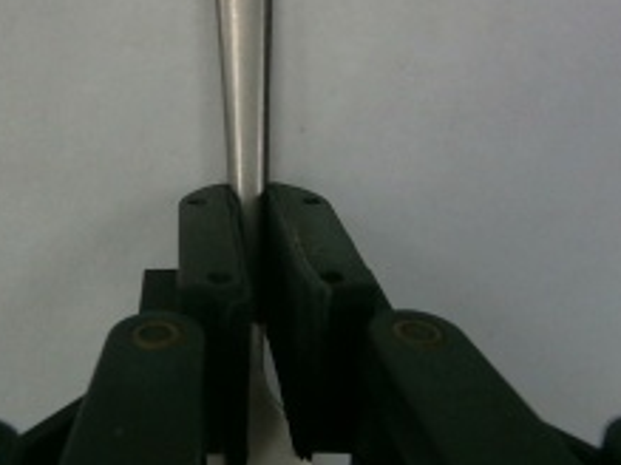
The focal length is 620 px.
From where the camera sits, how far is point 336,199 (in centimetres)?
11.3

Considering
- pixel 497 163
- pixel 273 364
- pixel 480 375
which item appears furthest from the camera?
pixel 497 163

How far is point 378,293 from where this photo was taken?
7.7cm

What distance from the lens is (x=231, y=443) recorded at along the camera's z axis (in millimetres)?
83

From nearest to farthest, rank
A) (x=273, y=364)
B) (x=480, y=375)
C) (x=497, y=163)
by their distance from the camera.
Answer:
(x=480, y=375) → (x=273, y=364) → (x=497, y=163)

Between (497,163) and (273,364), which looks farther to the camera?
(497,163)

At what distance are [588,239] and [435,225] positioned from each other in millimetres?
28

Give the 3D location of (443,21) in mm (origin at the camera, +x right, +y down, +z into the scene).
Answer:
(23, -38, 113)

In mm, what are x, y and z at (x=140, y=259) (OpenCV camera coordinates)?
(-31, 5, 108)

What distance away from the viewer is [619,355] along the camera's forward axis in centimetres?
12.6

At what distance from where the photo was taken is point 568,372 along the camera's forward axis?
0.12 m

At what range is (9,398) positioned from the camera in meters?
0.11

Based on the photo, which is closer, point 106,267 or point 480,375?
point 480,375

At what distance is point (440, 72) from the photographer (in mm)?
114

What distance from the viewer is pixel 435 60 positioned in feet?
0.37

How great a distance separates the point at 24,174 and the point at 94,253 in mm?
19

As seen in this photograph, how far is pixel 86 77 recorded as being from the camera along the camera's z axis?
0.338 feet

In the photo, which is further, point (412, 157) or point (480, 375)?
point (412, 157)

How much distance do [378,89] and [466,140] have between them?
0.02 meters

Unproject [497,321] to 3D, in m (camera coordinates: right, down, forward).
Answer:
(0.033, 0.016, 0.121)

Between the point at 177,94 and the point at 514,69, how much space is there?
2.38 inches

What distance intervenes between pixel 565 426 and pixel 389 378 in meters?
0.07

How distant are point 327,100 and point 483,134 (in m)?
0.03
